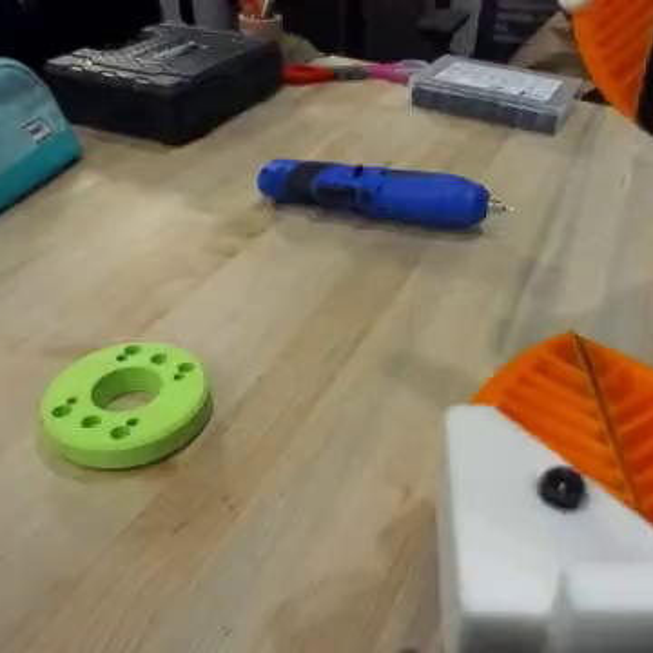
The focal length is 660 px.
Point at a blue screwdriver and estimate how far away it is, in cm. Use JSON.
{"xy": [374, 189], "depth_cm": 56.8}
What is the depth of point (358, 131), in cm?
75.7
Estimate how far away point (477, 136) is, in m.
0.772
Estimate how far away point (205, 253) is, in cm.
53.4
